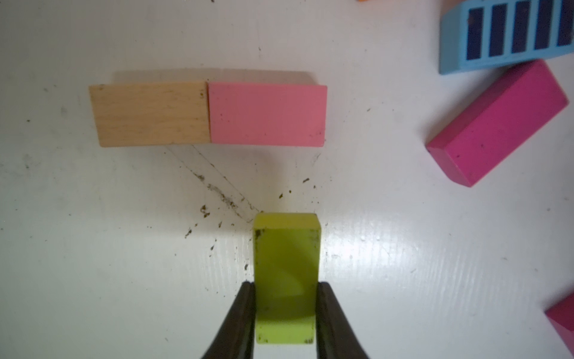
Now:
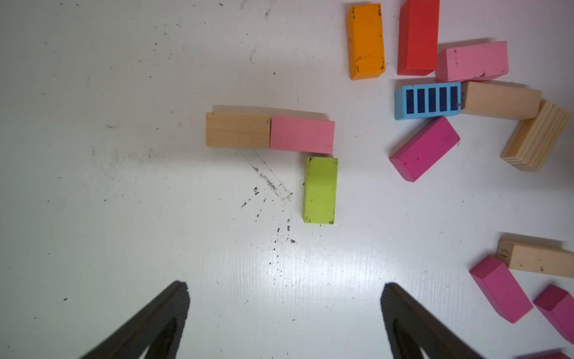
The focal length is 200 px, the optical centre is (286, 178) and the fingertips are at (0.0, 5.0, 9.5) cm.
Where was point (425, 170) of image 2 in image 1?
[494, 165]
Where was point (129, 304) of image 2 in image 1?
out of view
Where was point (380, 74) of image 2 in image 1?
out of view
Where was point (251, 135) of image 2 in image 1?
[176, 122]
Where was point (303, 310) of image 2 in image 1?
out of view
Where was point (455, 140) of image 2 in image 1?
[558, 105]
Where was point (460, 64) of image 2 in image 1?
out of view
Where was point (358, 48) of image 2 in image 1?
out of view
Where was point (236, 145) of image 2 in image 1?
[153, 142]
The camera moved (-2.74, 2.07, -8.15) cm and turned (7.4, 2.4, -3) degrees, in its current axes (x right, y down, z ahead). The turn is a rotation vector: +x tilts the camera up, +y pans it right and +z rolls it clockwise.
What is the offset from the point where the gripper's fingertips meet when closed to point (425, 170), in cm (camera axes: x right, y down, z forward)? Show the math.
Same point in image 1: (494, 165)
Lens distortion: small
Without the rotation = (494, 165) rotated by (-7.4, -2.4, 3) degrees = (478, 201)
Parallax in x = 478 - 425 = 53 px
Pixels from centre = 478 - 286 = 192 px
Depth = (focal length * move right - pixels from centre * move ahead) / parallax = (200 * (-2.74) - 192 * (-8.15)) / 53 = (-548 - (-1564.8)) / 53 = 1016.8 / 53 = 19.2 cm
Right of the camera = (x - centre x) * depth / focal length = (425 - 286) * 19.2 / 200 = 13.3 cm
Down from the camera = (y - centre y) * depth / focal length = (170 - 178) * 19.2 / 200 = -0.8 cm
Offset = (right, down, depth) - fingertips = (13.3, -0.8, 19.2) - (0.0, 5.0, 9.5) = (13.3, -5.8, 9.7) cm
If I closed now, would that point be between the fingertips? no
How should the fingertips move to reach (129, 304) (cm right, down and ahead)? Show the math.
Same point in image 1: out of view, so can't triangulate
Estimated depth ~ 20.5 cm
Right of the camera ~ -16.1 cm
Down from the camera ~ 12.1 cm
Offset = (right, down, depth) - fingertips = (-16.1, 12.1, 20.5) - (0.0, 5.0, 9.5) = (-16.1, 7.1, 11.0) cm
If I closed now, would that point be between the fingertips? no
